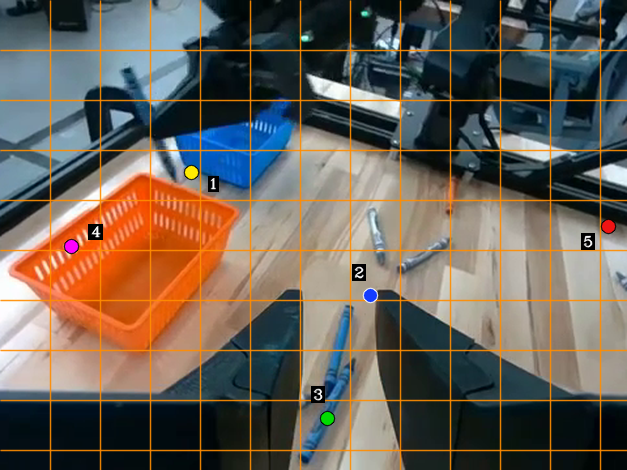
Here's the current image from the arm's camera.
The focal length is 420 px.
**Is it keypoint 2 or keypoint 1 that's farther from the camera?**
Keypoint 1.

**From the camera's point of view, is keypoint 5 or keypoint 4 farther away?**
Keypoint 5.

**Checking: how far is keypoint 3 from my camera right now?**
~31.2 cm.

